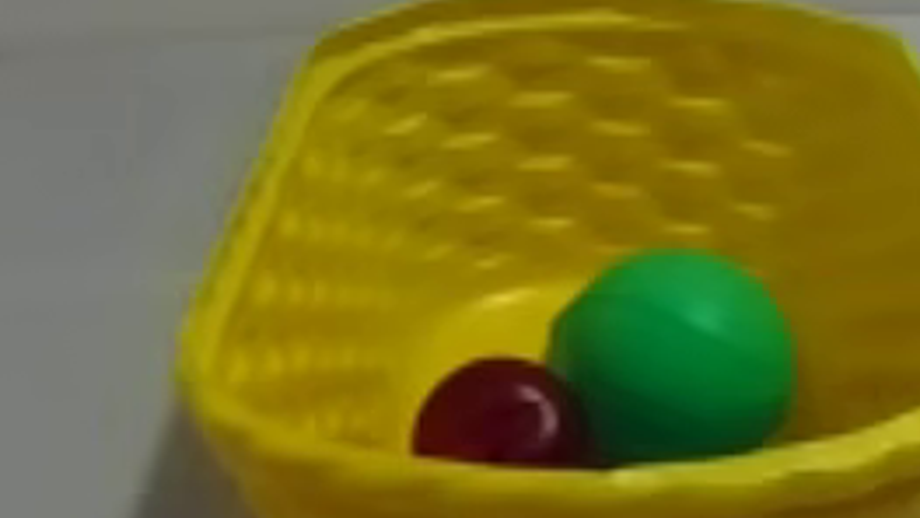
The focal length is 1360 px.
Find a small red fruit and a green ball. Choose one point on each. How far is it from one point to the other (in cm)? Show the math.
Small red fruit: pixel (501, 418), depth ≈ 35.0 cm
Green ball: pixel (669, 351), depth ≈ 36.8 cm
Difference across the image ≈ 4.8 cm
Depth difference = 36.8 − 35.0 = 1.8 cm
Straight-line distance = √(difference across the image² + depth difference²) = √(4.8² + 1.8²) = 5.1 cm
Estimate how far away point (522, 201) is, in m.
0.459
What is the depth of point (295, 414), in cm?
35.3
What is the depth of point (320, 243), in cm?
39.4
